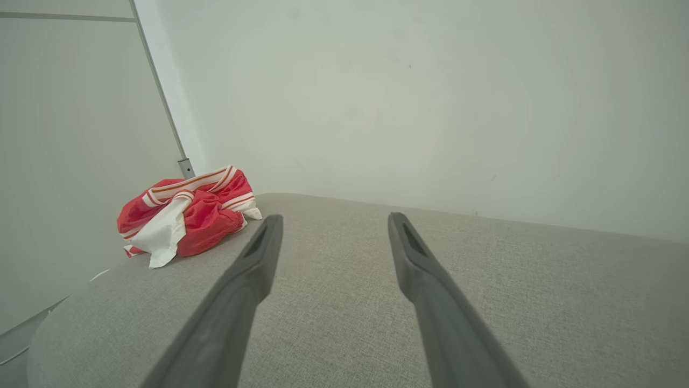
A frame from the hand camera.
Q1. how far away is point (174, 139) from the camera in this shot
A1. 1.067m

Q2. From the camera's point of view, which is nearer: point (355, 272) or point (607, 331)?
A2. Point (607, 331)

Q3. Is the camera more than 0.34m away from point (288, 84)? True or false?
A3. True

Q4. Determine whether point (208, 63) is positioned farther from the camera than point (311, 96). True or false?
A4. True

